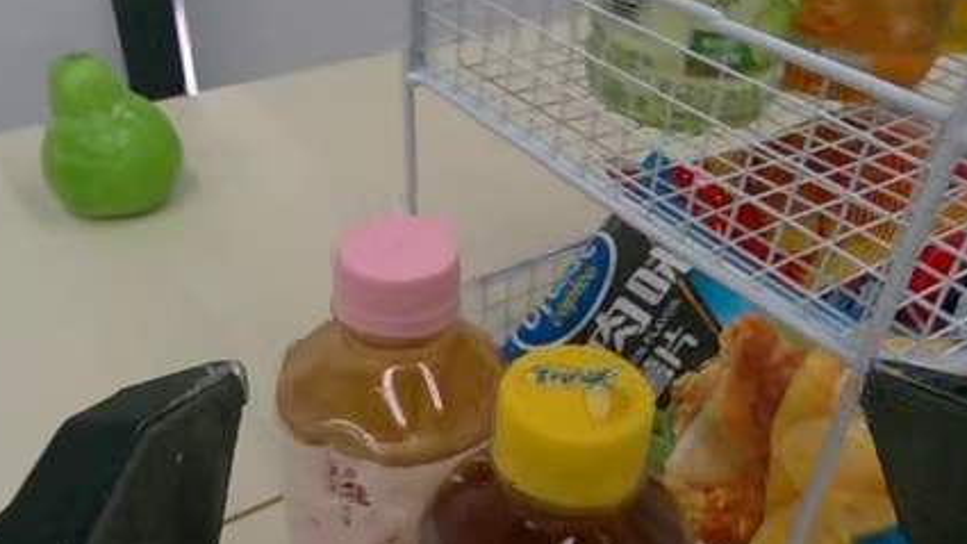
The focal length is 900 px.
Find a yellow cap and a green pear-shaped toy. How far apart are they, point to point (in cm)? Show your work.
Yellow cap: at (574, 406), depth ≈ 16.6 cm
Green pear-shaped toy: at (108, 149), depth ≈ 47.3 cm
Difference in the image plane ≈ 23.8 cm
Depth difference = 47.3 − 16.6 = 30.7 cm
Straight-line distance = √(difference in the image plane² + depth difference²) = √(23.8² + 30.7²) = 38.8 cm
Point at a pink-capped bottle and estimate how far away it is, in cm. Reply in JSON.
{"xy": [387, 392], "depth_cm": 21.1}
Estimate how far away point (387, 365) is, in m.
0.212
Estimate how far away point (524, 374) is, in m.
0.173
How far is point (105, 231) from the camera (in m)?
0.490
